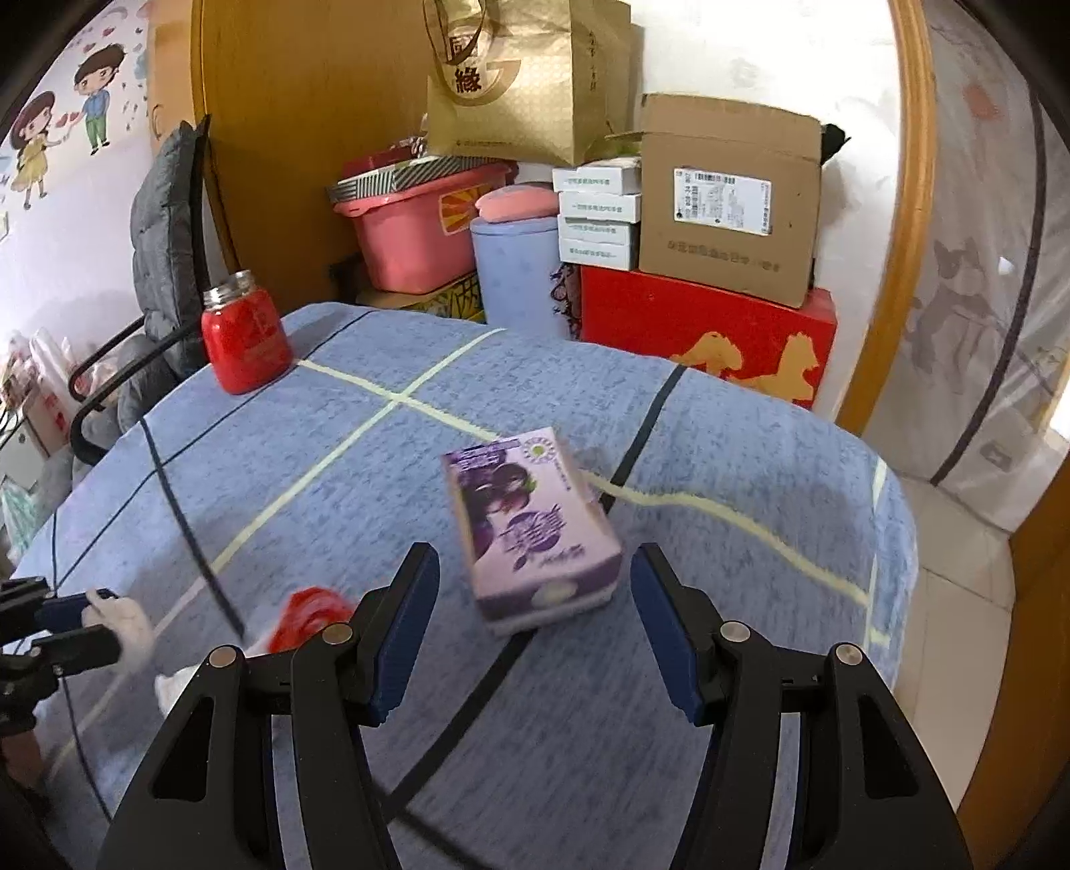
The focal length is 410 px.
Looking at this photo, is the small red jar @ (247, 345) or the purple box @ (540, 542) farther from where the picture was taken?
small red jar
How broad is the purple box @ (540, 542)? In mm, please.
49
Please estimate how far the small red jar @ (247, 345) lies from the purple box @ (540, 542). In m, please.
0.321
